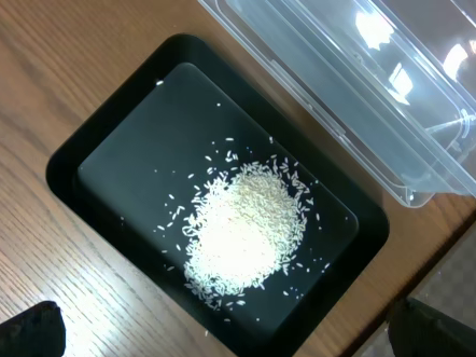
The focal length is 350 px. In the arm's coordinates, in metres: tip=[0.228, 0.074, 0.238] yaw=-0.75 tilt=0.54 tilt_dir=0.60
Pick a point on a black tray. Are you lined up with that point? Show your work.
Black tray: at (184, 106)
Going straight down, the gripper lands at: (189, 246)
Offset right in the picture ≈ -0.008 m
Offset up in the picture ≈ 0.138 m
Picture right, in the arm's axes = (cos(yaw), sin(yaw)) = (cos(-0.75), sin(-0.75)) = (0.732, -0.682)
Picture up, in the arm's axes = (-sin(yaw), cos(yaw)) = (0.682, 0.732)
Move = offset right · picture right + offset up · picture up = -0.008 · (0.732, -0.682) + 0.138 · (0.682, 0.732) = (0.088, 0.106) m
New position = tip + move = (0.228, 0.074) + (0.088, 0.106) = (0.316, 0.180) m
Length of the move = √(0.088² + 0.106²) = 0.138 m
Lined up (within 0.02 m)? 0.138 ≥ 0.02, so no
